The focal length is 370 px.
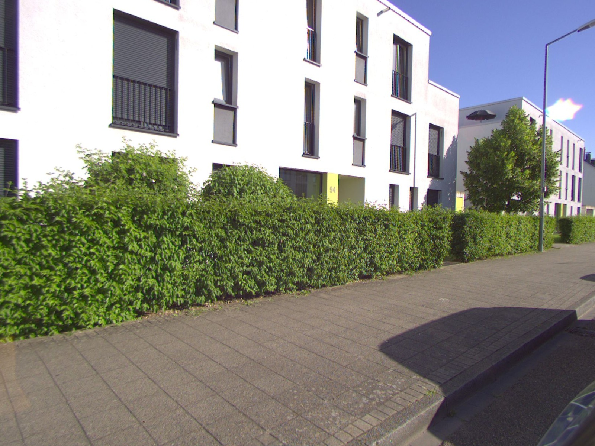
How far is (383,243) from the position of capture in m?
7.92

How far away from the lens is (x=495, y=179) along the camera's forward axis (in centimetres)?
1936

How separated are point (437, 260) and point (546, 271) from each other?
8.82ft

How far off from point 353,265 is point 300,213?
1.80 metres

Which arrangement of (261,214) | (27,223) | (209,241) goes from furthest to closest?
(261,214) > (209,241) > (27,223)

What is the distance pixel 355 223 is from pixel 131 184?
429 cm

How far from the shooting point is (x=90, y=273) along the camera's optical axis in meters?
4.11

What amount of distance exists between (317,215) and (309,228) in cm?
31

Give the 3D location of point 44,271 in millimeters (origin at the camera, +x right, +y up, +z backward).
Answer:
(-2662, -494, -3804)

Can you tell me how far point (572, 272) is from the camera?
31.7 feet

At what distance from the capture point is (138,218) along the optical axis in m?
4.48

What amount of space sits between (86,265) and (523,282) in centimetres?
811

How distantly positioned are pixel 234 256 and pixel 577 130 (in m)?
40.8

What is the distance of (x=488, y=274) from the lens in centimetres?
872

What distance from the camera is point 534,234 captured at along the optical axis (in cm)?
1529

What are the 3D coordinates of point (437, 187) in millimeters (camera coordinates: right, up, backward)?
(6548, 1587, -17479)

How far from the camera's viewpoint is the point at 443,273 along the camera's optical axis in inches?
339

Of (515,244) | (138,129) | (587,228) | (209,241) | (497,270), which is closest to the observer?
(209,241)

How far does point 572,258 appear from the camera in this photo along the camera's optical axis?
12.8 m

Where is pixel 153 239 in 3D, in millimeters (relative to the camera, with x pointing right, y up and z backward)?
(-1823, -204, -4618)

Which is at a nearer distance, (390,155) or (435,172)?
(390,155)

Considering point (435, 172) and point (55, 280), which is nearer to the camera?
point (55, 280)

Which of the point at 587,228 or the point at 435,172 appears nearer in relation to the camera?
the point at 435,172
